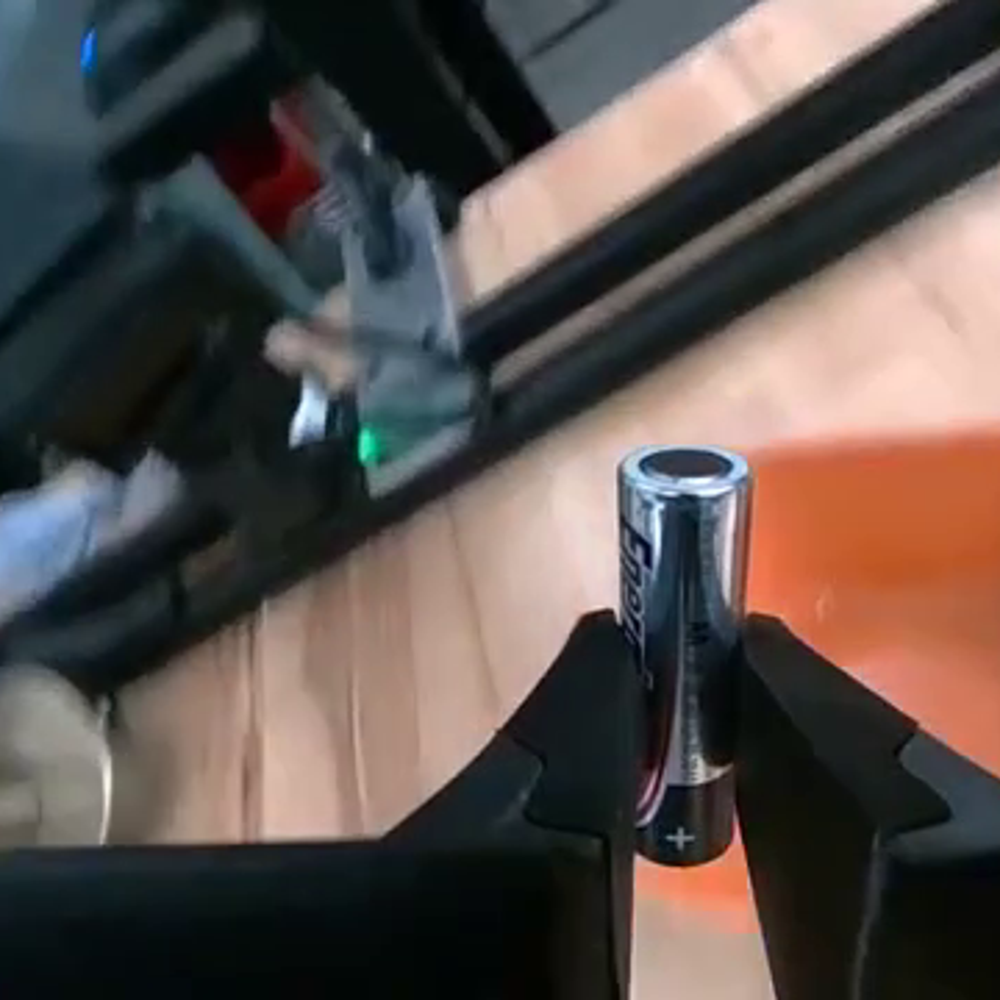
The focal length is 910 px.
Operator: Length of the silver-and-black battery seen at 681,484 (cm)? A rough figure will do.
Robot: approximately 5 cm
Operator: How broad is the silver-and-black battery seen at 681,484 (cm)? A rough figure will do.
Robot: approximately 1 cm
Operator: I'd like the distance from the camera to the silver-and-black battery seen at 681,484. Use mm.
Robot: approximately 86 mm
